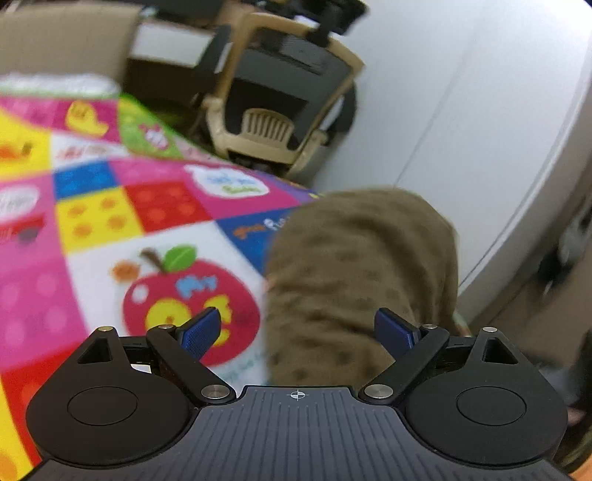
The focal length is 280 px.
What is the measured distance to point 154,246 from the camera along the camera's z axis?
0.260 meters

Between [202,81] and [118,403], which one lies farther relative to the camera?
[202,81]

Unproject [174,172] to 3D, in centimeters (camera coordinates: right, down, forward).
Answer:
(-18.9, -10.6, 38.0)

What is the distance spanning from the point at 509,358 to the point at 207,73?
910 millimetres

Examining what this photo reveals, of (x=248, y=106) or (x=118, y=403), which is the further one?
(x=248, y=106)

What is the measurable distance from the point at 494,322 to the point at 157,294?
1229 mm

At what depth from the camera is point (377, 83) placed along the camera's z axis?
0.900 m

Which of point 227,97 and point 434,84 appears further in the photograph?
point 227,97

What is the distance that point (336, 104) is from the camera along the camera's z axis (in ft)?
3.209

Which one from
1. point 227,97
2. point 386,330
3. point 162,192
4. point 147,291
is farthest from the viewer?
point 227,97

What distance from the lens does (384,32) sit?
2.783 ft

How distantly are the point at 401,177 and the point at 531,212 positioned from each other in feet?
1.382

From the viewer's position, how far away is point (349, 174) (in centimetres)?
102.1

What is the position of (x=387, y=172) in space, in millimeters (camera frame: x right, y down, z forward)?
(289, -232, 864)

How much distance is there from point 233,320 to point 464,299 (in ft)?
2.211

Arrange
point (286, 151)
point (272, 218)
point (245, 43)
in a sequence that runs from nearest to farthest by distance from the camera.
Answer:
1. point (272, 218)
2. point (245, 43)
3. point (286, 151)

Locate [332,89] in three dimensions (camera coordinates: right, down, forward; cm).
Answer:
(11.9, -55.9, 89.9)

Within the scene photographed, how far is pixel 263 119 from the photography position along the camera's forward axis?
35.72 inches

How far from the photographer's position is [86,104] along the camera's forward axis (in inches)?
18.00

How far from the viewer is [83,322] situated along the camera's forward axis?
6.33 inches

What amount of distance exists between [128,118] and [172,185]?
43.0 cm

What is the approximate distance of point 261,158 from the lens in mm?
957

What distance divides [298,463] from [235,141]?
95.3 cm
